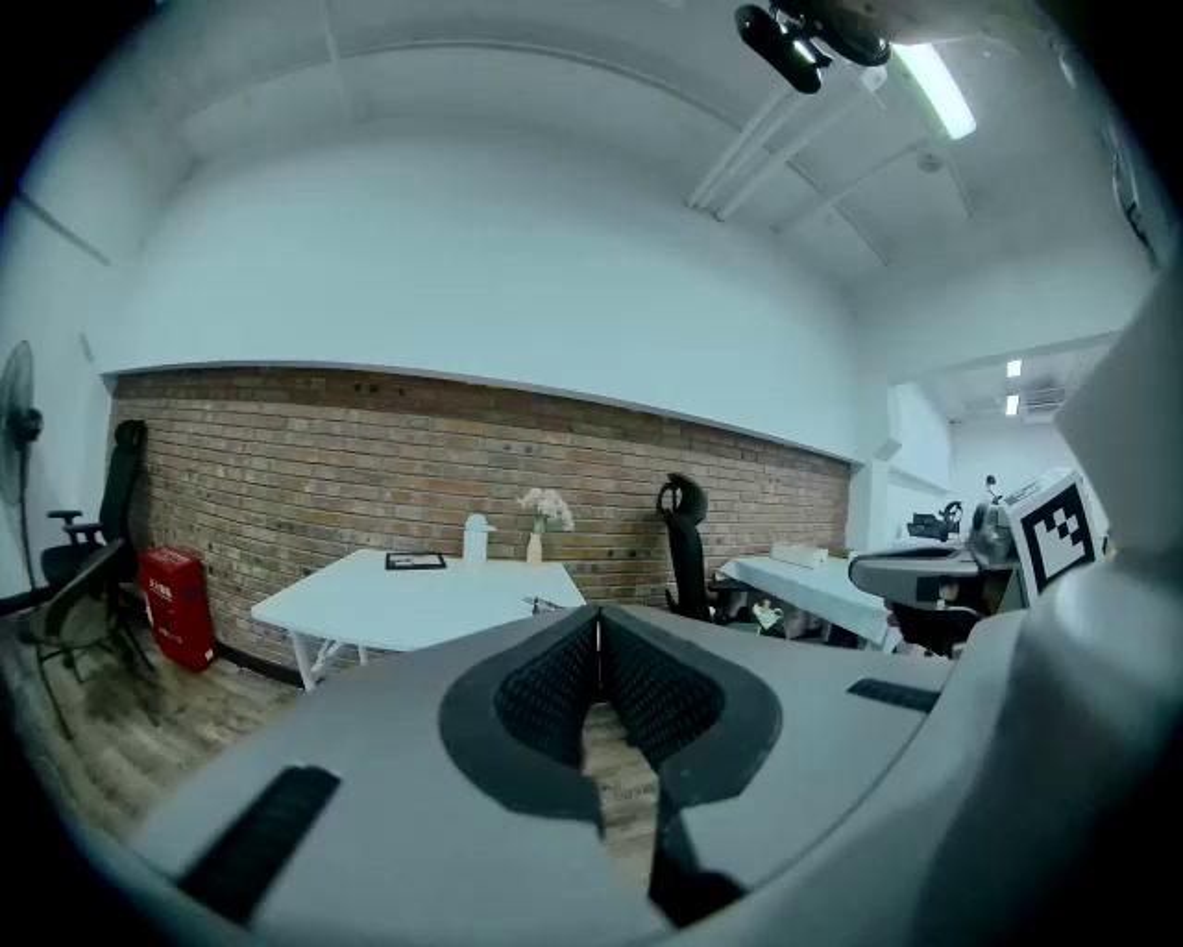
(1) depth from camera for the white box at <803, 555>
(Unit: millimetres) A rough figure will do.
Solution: 1158
